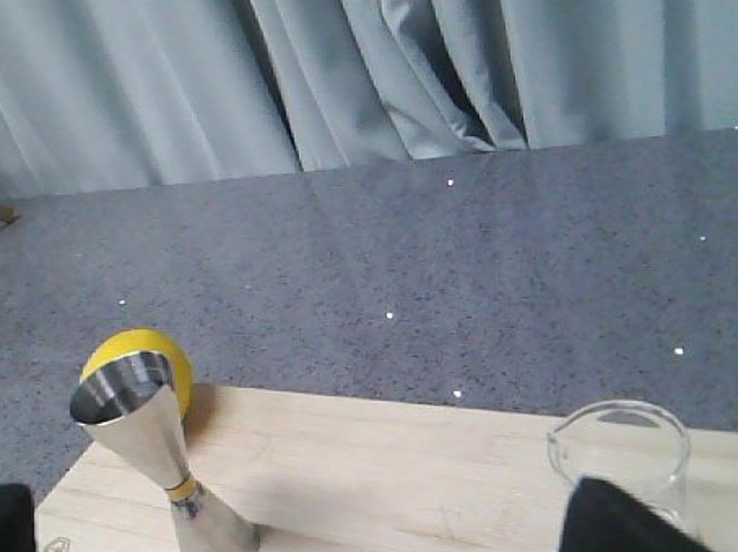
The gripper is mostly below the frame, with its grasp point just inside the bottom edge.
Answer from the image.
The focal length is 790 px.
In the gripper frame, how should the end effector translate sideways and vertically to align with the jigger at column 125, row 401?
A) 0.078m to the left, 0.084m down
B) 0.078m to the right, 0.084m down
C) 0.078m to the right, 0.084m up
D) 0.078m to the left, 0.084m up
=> A
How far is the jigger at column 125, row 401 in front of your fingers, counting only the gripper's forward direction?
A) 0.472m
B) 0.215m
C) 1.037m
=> B
